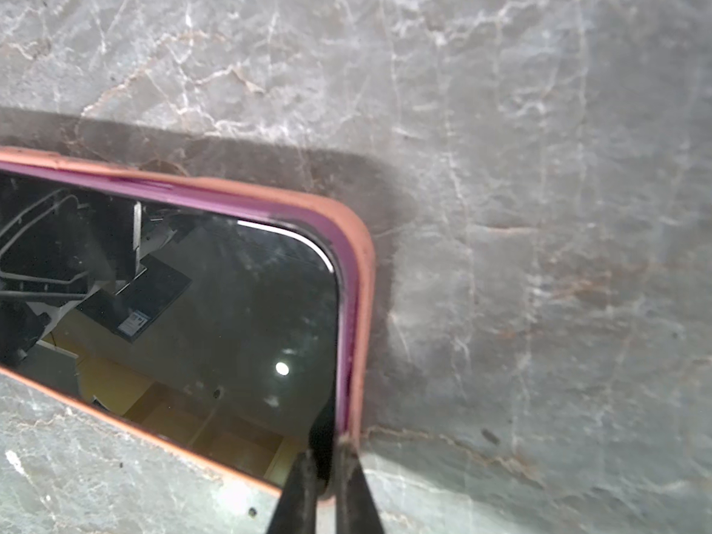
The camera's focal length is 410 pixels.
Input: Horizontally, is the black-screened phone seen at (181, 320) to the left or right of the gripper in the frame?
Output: left
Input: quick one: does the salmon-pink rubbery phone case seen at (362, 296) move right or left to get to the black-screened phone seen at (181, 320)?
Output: left
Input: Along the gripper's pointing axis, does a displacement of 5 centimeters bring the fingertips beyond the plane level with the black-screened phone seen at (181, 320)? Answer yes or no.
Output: Yes.
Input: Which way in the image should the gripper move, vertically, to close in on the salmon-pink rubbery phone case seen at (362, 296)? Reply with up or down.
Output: up
